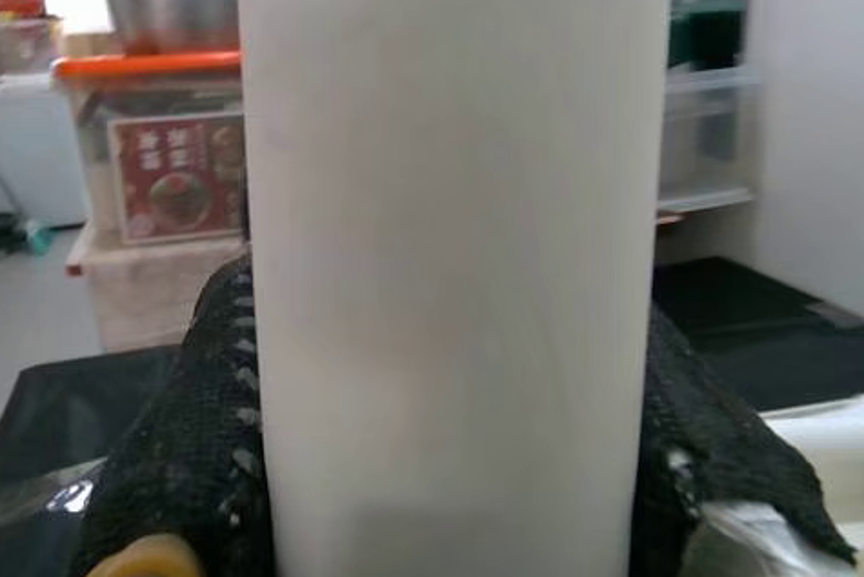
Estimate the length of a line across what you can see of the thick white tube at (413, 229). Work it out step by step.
Actual size ≈ 3.3 cm
Edge pixels: (255, 229), (652, 229)
Apparent size = 652 - 255 = 397 px
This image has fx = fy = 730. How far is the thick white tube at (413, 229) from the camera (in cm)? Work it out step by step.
Distance = focal length × actual size / apparent size = 730 × 3.3 / 397 = 6.1 cm
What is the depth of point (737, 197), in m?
0.87
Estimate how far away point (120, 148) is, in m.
1.12
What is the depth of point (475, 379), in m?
0.05
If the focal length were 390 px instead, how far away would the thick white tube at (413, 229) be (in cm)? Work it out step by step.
Distance = focal length × actual size / apparent size = 390 × 3.3 / 397 = 3.2 cm
